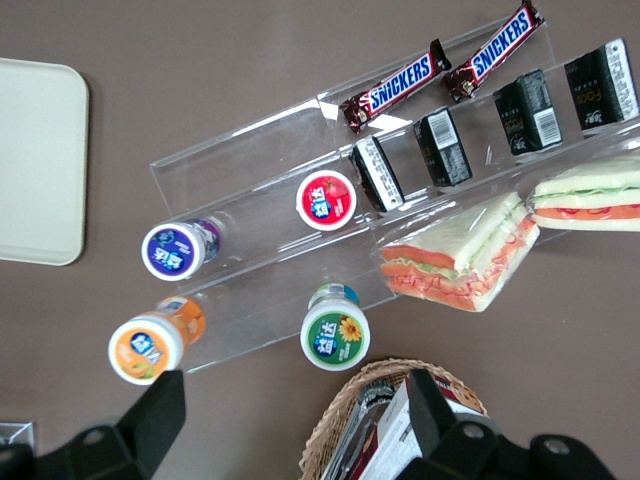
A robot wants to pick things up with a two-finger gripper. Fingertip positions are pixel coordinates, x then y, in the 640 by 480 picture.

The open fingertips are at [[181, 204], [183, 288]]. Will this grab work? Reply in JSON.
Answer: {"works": true}

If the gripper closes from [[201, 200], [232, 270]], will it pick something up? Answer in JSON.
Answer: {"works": false, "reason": "slips"}

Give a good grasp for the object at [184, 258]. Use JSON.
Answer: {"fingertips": [[168, 212], [197, 283]]}

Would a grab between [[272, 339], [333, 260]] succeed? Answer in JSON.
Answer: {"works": false, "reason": "slips"}

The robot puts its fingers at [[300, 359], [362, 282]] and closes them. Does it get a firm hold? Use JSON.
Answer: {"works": true}

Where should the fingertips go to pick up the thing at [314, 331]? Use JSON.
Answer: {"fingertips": [[291, 325], [378, 324]]}

